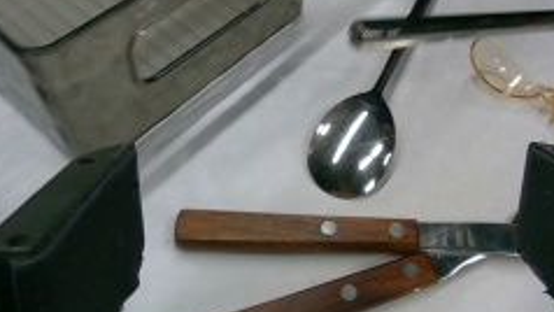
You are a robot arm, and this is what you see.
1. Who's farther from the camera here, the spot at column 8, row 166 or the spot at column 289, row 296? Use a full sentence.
Between the spot at column 8, row 166 and the spot at column 289, row 296, the one lying at greater depth is the spot at column 8, row 166.
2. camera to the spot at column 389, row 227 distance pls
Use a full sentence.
Measured from the camera, the spot at column 389, row 227 is 20.5 cm away.
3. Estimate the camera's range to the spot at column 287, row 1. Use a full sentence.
In this image, the depth of the spot at column 287, row 1 is roughly 26.0 cm.
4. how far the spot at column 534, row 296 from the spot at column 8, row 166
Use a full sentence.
Taking depth into account, the spot at column 534, row 296 and the spot at column 8, row 166 are 23.0 cm apart.
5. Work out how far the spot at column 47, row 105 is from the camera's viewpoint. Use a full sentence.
From the look of it, the spot at column 47, row 105 is 18.8 cm from the camera.
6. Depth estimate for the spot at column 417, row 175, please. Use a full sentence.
The depth of the spot at column 417, row 175 is 23.2 cm.
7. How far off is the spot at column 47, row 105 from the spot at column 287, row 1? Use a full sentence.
The direct distance between the spot at column 287, row 1 and the spot at column 47, row 105 works out to 13.1 cm.
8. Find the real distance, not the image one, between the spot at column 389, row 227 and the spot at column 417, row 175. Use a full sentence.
The real-world distance between the spot at column 389, row 227 and the spot at column 417, row 175 is approximately 3.9 cm.
